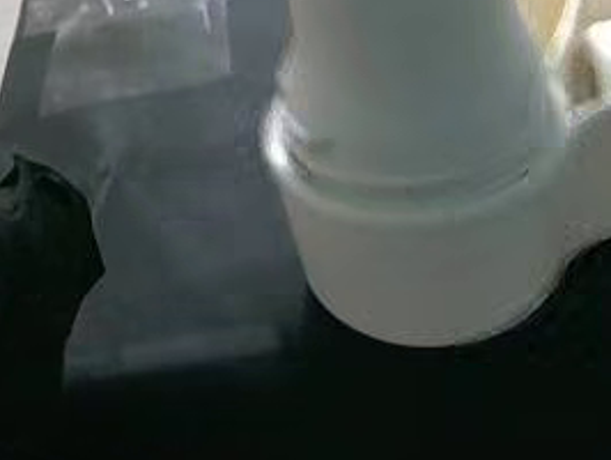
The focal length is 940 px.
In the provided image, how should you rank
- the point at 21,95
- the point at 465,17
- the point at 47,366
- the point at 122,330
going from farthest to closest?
1. the point at 21,95
2. the point at 122,330
3. the point at 465,17
4. the point at 47,366

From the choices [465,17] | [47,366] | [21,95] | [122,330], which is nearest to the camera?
[47,366]

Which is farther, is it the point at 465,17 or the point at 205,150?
the point at 205,150

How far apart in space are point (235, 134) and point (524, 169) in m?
0.100

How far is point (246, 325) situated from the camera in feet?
0.661

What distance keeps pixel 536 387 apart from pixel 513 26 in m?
0.080

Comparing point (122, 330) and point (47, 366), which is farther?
point (122, 330)

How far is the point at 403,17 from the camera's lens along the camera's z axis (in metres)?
0.150

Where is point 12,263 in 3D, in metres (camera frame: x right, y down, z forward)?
(-0.025, 0.003, 0.083)

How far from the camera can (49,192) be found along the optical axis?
0.095 m

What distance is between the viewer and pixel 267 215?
8.85 inches

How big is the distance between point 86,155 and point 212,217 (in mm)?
49

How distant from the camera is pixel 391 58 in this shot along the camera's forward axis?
0.155 metres

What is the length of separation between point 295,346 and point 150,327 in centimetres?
3.2

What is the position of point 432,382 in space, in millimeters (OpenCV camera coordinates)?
(26, 31, 199)

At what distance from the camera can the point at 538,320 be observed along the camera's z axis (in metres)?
0.194

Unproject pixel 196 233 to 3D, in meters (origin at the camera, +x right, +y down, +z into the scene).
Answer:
(-0.026, 0.001, 0.225)

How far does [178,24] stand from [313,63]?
14.8 cm

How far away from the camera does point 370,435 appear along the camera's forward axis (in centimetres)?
20.5

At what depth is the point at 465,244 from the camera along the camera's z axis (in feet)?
0.570

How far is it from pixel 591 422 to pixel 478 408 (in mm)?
25

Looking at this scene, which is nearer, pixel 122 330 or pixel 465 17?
pixel 465 17

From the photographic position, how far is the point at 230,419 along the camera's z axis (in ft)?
0.657
